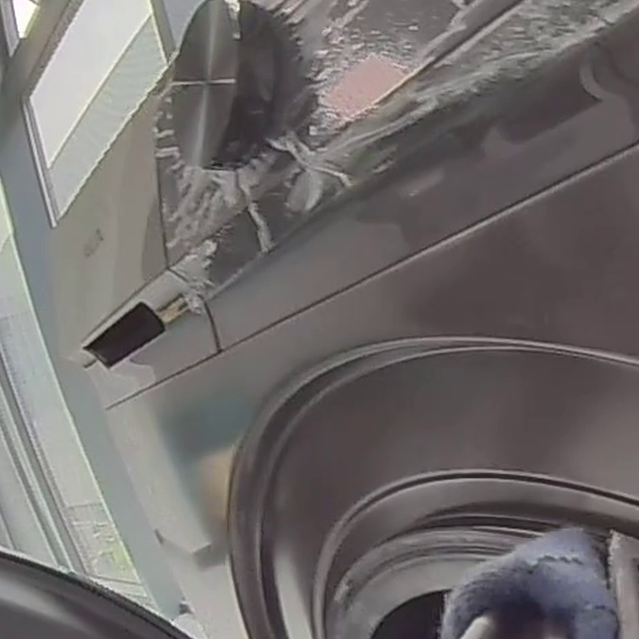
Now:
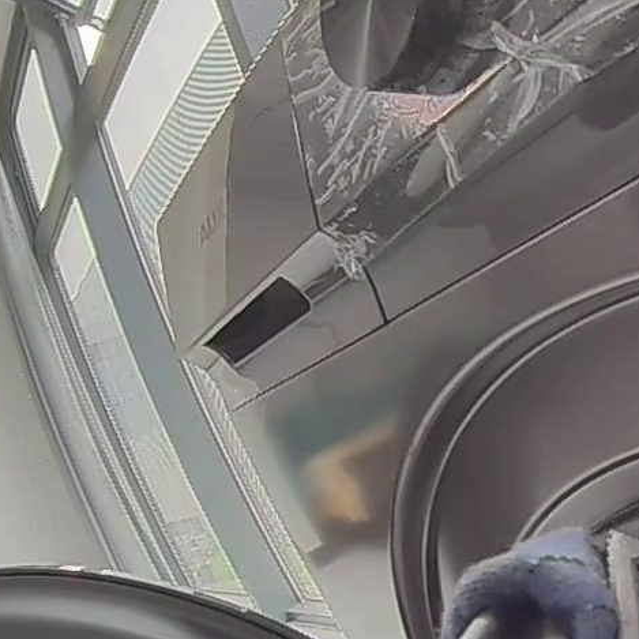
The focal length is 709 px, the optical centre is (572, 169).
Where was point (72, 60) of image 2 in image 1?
[5, 31]
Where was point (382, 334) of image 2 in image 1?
[215, 362]
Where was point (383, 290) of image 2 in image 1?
[218, 324]
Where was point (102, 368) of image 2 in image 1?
[11, 345]
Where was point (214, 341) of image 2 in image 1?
[92, 346]
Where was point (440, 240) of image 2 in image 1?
[257, 291]
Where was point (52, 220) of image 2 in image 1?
out of view
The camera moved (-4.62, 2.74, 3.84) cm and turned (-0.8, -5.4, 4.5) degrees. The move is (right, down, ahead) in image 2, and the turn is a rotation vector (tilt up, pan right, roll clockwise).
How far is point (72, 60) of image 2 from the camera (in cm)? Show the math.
Same point in image 1: (5, 31)
Lens distortion: too large to triangulate
Depth by eye ~ 250.4 cm
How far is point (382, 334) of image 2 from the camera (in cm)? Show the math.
Same point in image 1: (215, 362)
Lens distortion: too large to triangulate
Depth by eye ~ 24.5 cm
